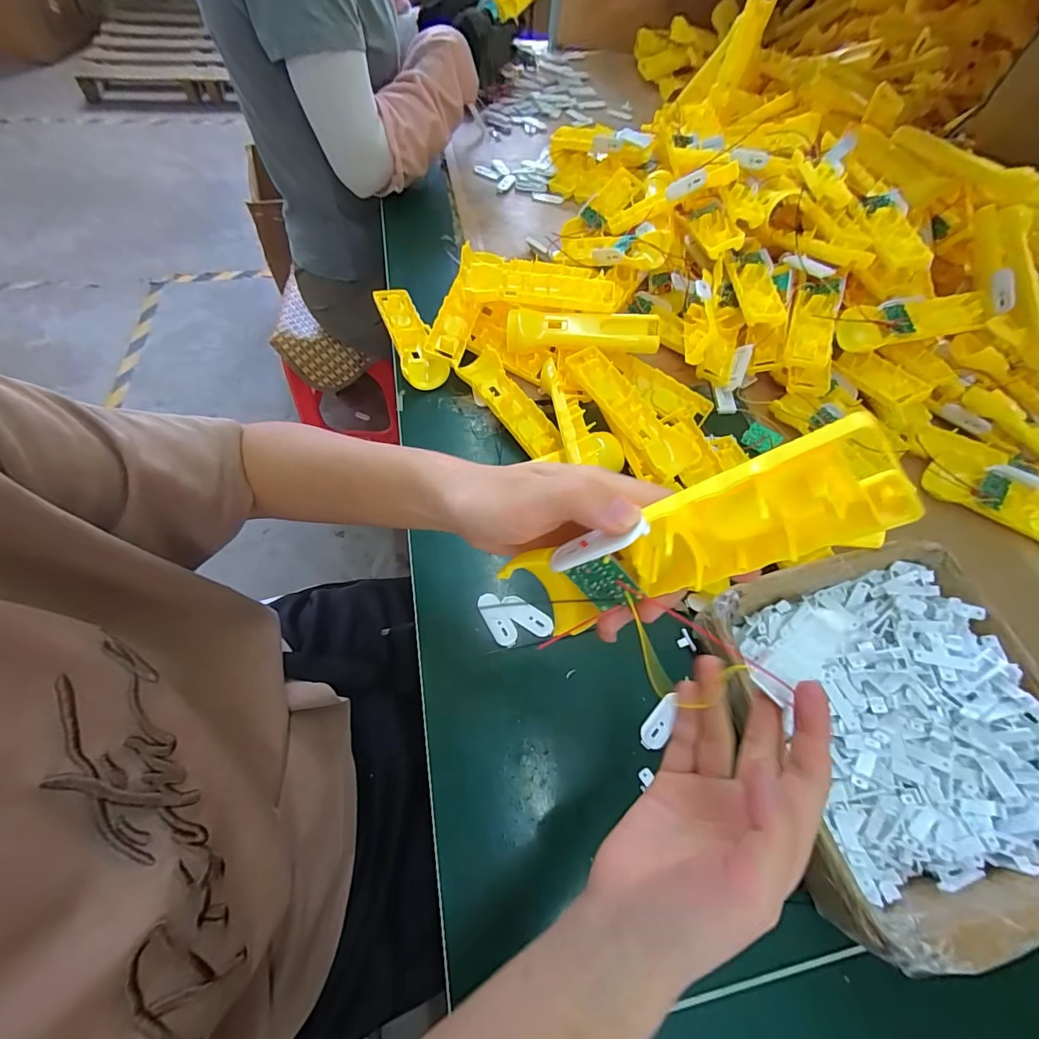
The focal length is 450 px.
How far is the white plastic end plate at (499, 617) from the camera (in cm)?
39.3
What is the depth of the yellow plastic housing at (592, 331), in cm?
49.5
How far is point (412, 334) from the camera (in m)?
0.53
